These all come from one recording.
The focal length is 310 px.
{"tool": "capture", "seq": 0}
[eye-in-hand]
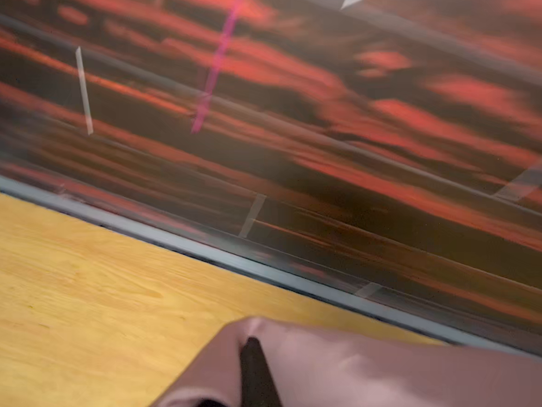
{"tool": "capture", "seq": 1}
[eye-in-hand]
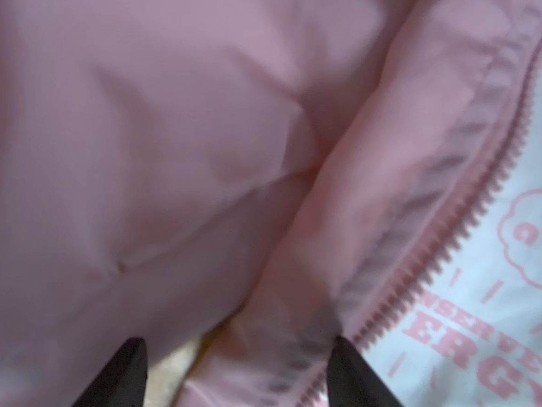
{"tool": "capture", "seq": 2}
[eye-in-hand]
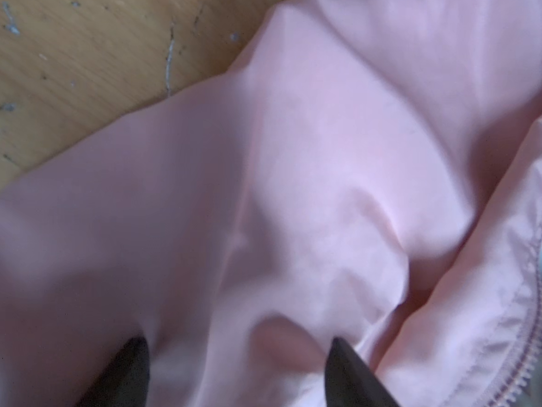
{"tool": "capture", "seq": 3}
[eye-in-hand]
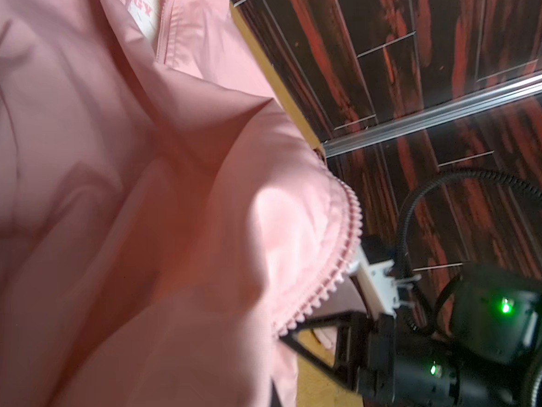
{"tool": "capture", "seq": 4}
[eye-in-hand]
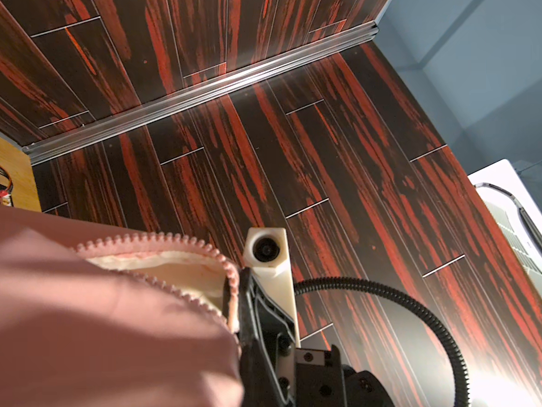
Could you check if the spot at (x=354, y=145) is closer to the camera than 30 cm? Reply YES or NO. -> NO
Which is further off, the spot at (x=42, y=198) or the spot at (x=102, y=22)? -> The spot at (x=42, y=198)
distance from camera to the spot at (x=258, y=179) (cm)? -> ~73.5 cm
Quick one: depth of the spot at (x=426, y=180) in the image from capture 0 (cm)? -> ~34.8 cm
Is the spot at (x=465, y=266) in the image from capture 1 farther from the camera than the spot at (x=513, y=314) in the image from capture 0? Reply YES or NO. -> NO
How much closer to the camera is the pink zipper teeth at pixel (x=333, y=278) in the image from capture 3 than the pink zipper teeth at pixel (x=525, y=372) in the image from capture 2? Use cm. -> 2.8 cm
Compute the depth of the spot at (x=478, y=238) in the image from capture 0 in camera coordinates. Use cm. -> ~40.9 cm
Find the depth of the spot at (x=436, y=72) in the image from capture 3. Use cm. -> ~73.8 cm
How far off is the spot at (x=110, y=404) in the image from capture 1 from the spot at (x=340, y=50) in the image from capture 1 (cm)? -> ~10.9 cm
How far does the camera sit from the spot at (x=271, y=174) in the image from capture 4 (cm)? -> ~74.3 cm
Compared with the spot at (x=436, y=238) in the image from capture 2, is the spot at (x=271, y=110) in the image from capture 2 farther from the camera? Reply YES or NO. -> NO
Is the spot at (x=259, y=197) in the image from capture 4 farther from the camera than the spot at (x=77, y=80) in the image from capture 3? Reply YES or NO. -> YES
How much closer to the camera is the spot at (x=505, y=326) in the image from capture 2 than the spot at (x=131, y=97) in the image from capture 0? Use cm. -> 17.0 cm
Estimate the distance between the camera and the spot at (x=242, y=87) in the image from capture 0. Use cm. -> ~29.1 cm
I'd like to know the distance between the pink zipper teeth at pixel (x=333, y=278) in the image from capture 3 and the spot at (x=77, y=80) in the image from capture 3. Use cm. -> ~15.2 cm
